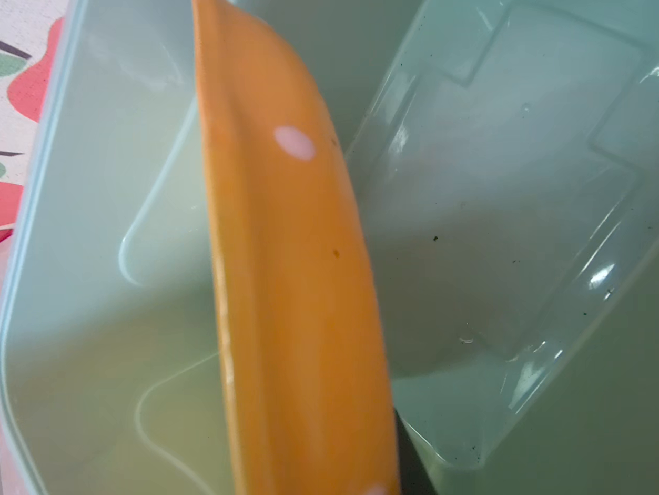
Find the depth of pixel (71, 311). 0.186 m
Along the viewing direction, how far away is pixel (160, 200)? 0.177 m
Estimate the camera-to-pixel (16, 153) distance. 0.410 m
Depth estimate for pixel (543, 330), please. 0.225 m
